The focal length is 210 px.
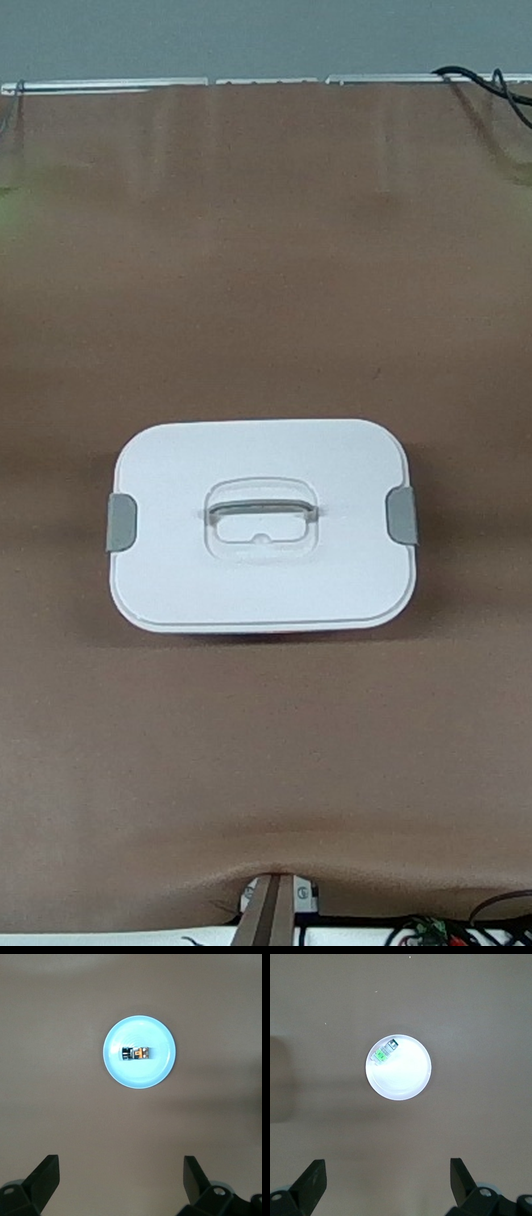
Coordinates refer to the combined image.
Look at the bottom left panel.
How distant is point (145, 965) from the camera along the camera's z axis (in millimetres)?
532

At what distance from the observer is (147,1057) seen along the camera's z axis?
538 mm

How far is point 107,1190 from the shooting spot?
2.052ft

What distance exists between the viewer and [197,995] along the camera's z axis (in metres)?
0.527

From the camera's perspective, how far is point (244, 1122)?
55.4cm

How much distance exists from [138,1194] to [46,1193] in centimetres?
55.4

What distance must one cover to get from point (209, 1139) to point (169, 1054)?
0.257 metres

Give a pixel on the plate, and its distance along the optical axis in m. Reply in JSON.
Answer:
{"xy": [139, 1075], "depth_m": 0.565}

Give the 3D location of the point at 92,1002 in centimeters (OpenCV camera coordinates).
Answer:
(-10.1, -21.8, 55.8)

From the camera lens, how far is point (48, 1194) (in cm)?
13.5

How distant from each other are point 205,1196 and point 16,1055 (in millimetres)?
631

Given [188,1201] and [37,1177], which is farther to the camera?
[188,1201]

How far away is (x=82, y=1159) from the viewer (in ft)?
2.039

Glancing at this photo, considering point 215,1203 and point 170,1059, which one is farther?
point 170,1059

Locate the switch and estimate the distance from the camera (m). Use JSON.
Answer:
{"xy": [136, 1053], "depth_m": 0.533}

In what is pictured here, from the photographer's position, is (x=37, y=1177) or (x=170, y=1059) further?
(x=170, y=1059)

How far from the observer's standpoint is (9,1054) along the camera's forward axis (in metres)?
0.603

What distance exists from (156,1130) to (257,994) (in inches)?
16.88

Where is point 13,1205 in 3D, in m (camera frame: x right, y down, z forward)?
(-0.053, 0.054, 0.095)
